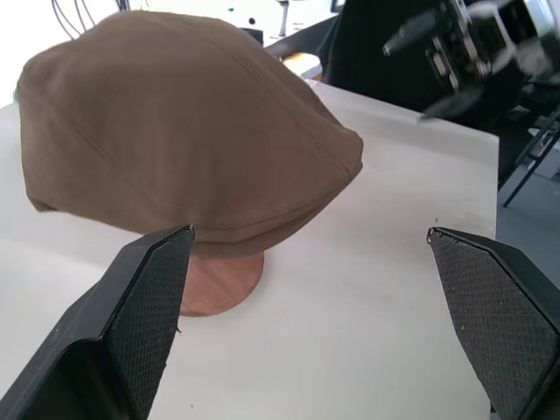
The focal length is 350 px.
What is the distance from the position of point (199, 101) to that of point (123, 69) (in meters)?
0.045

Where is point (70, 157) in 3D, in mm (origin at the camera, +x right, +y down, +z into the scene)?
(-123, -32, 200)

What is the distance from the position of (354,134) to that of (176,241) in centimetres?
16.9

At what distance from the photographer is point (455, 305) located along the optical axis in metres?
0.090

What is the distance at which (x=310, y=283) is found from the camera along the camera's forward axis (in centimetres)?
38.1

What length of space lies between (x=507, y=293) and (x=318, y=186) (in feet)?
0.483

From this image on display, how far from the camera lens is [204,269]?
0.371m

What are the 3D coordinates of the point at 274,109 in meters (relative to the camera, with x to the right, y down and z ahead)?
(-0.004, -0.061, 0.205)

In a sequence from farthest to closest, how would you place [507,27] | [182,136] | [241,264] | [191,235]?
[241,264] > [507,27] > [182,136] > [191,235]

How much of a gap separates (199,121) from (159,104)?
0.077 feet

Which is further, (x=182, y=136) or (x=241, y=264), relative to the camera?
(x=241, y=264)

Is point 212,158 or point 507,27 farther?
point 507,27

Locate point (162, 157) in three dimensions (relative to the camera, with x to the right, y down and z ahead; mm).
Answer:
(-66, -30, 193)

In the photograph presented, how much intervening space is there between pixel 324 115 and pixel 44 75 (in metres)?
0.171

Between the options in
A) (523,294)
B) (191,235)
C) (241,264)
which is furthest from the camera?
(241,264)

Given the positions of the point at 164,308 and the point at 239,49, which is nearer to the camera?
the point at 164,308

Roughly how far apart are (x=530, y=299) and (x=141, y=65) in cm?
20.4

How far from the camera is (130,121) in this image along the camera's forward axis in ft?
0.631

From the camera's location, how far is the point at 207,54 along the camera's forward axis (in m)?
0.197

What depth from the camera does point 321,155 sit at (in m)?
0.213

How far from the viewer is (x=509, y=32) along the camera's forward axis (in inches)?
10.82

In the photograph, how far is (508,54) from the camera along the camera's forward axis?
281 millimetres

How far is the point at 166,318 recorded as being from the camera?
0.269ft
